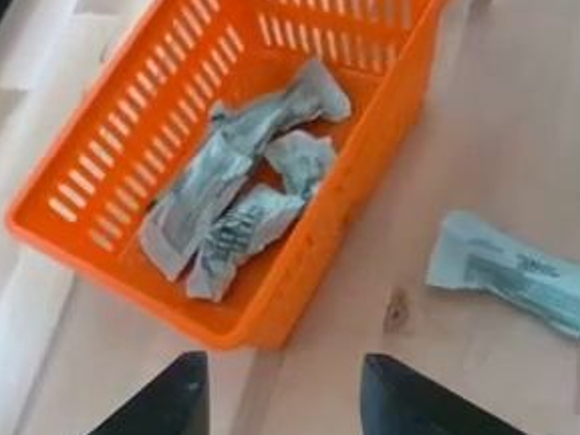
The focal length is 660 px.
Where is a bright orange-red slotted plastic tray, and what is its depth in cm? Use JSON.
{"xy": [272, 1], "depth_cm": 27.6}
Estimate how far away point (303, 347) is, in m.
0.24
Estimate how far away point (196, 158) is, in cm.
26.3
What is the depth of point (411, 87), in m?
0.23
